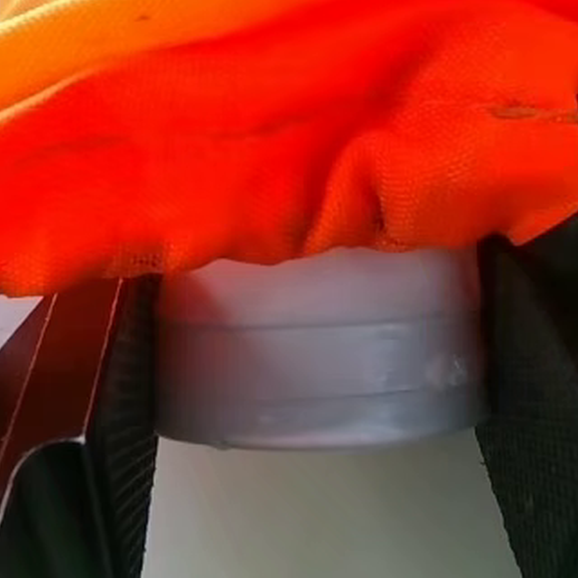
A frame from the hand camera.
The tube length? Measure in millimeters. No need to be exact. Approx. 35 millimeters.
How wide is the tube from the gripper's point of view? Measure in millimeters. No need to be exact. Approx. 19 millimeters.
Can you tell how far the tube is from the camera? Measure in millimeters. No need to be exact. Approx. 71 millimeters.
